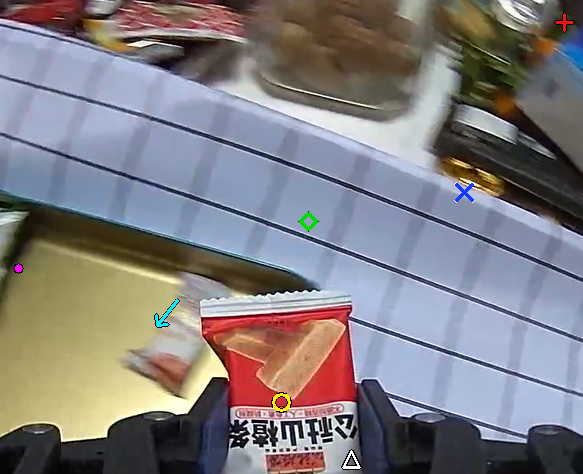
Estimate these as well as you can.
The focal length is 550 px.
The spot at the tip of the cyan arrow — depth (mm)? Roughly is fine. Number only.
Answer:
283
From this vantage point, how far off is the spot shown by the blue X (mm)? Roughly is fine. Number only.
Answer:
298
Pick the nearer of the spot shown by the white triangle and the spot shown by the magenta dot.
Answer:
spot shown by the white triangle
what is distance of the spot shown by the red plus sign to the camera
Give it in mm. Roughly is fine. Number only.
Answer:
413
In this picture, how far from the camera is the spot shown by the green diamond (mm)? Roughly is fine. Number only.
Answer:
308
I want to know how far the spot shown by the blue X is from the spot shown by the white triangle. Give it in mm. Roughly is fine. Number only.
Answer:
201
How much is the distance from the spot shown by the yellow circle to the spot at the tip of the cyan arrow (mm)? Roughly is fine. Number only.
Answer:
160
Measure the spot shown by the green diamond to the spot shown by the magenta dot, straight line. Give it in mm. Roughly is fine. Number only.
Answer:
169
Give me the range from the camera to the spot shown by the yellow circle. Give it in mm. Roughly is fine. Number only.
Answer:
139
